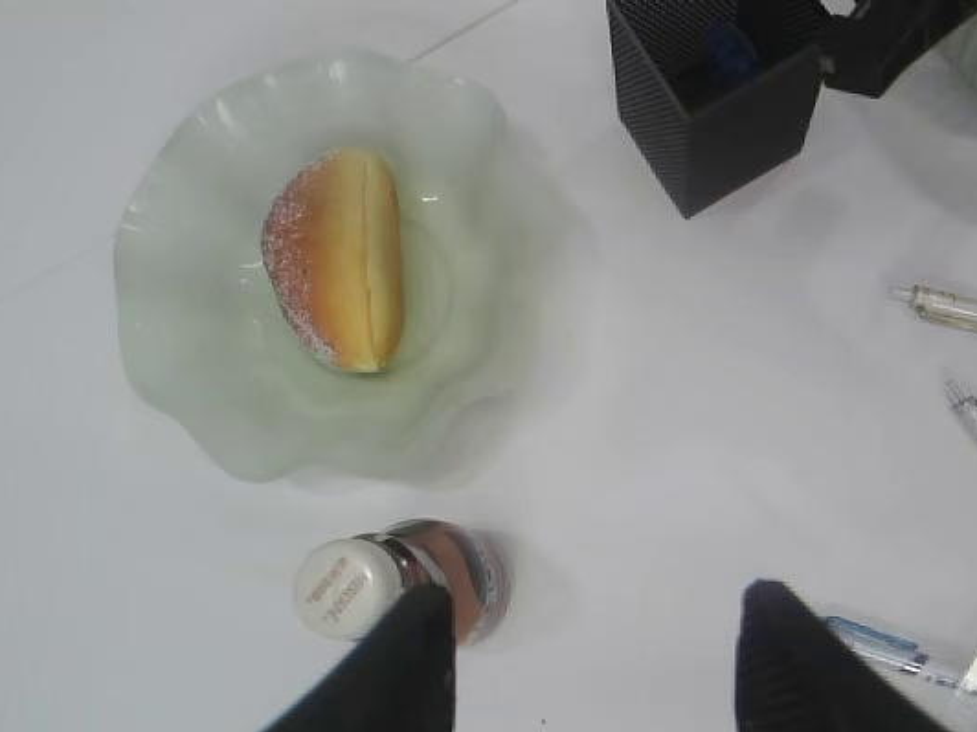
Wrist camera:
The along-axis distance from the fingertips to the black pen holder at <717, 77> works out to 398 mm.
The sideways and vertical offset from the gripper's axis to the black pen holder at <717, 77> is 67 mm to the right and 65 mm up.
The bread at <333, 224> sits 350 mm from the gripper's fingertips.
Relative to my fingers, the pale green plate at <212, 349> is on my left.
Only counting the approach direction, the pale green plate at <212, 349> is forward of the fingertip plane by 338 mm.
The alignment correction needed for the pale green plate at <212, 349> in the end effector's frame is 190 mm to the left and 64 mm down.
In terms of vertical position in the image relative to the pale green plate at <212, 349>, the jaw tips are further down.
